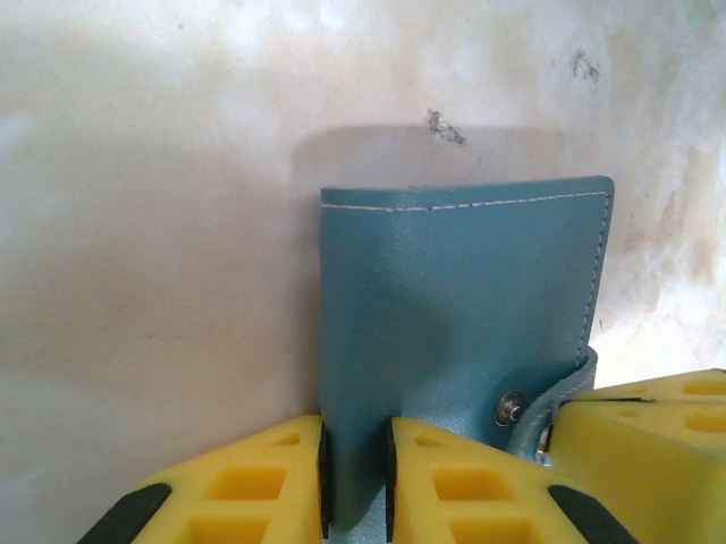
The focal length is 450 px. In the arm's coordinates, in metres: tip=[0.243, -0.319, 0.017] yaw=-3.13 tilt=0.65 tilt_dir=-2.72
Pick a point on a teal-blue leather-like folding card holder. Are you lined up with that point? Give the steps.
Teal-blue leather-like folding card holder: pixel (459, 289)
Spot straight below the gripper: (359, 438)
Offset right in the image ≈ 0.014 m
Offset up in the image ≈ 0.033 m
Image right, in the arm's axes = (cos(yaw), sin(yaw)) = (cos(-3.13), sin(-3.13)) = (-1.000, -0.012)
Image up, in the arm's axes = (-sin(yaw), cos(yaw)) = (0.012, -1.000)
Move = offset right × image right + offset up × image up = 0.014 × (-1.000, -0.012) + 0.033 × (0.012, -1.000) = (-0.014, -0.033) m
Goal = tip + move = (0.243, -0.319) + (-0.014, -0.033) = (0.229, -0.352) m
Distance to move = √((-0.014)² + (-0.033)²) = 0.036 m
Lined up (within 0.02 m)? 0.036 ≥ 0.02, so no
